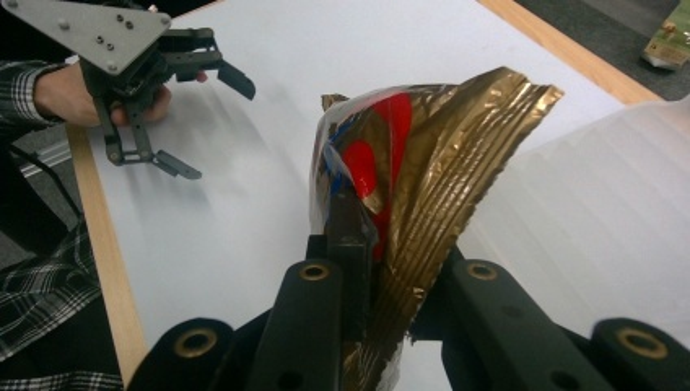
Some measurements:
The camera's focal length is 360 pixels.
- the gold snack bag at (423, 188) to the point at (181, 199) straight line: 13 inches
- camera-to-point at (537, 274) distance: 11 inches
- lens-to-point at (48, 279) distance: 16 inches
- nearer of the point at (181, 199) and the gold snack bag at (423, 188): the gold snack bag at (423, 188)
